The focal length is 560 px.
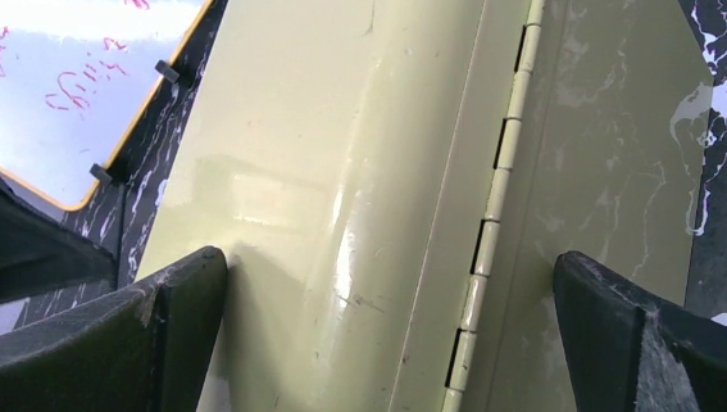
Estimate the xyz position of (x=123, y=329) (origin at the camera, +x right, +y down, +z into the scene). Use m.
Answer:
(-0.040, 0.021, 0.098)

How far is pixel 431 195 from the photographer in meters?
0.12

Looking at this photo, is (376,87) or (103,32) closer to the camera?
(376,87)

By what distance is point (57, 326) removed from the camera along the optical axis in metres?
0.10

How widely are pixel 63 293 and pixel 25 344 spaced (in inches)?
28.89

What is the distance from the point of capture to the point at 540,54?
0.13 metres

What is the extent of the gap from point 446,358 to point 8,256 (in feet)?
1.11

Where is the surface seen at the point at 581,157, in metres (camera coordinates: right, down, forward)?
(0.063, -0.014, 0.154)

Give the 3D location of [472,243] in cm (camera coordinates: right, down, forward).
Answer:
(2.4, 0.8, 12.2)

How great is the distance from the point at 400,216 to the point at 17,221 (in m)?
0.33

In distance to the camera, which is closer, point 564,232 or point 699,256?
point 564,232

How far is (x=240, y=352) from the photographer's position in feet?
0.43

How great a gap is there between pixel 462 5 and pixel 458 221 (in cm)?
4.8

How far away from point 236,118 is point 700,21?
249mm

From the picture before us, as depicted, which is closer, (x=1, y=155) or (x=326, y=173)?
(x=326, y=173)

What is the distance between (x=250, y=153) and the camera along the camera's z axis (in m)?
0.16

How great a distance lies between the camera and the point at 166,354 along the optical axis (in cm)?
11.4

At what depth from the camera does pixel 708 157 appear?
25.4cm

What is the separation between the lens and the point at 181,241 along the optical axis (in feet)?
0.60

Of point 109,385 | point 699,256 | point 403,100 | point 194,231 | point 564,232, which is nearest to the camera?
point 109,385

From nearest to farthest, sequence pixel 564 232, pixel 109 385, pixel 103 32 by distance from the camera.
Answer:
pixel 109 385
pixel 564 232
pixel 103 32

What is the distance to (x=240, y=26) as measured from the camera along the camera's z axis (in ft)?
0.69

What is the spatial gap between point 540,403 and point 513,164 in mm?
63
